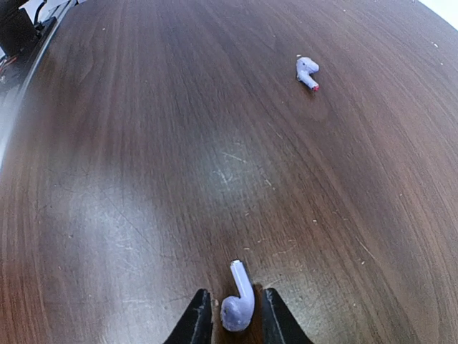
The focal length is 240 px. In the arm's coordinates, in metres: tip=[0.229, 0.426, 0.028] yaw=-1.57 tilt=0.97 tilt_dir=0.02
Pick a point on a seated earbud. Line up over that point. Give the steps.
Seated earbud: at (237, 309)
Going straight down, the gripper lands at: (237, 301)
Error right in the image ≈ 0.000 m
Error up in the image ≈ -0.004 m
Image right, in the arm's axes = (cos(yaw), sin(yaw)) = (cos(-1.57), sin(-1.57)) = (0.001, -1.000)
Image up, in the arm's axes = (-sin(yaw), cos(yaw)) = (1.000, 0.001)
Move = error right × image right + error up × image up = 0.000 × (0.001, -1.000) + (-0.004) × (1.000, 0.001) = (-0.004, 0.000) m
Goal = tip + move = (0.229, 0.426) + (-0.004, 0.000) = (0.225, 0.426) m
Length of the move = √((-0.004)² + 0.000²) = 0.004 m
Lined up before moving (within 0.02 m)? 0.004 < 0.02, so yes
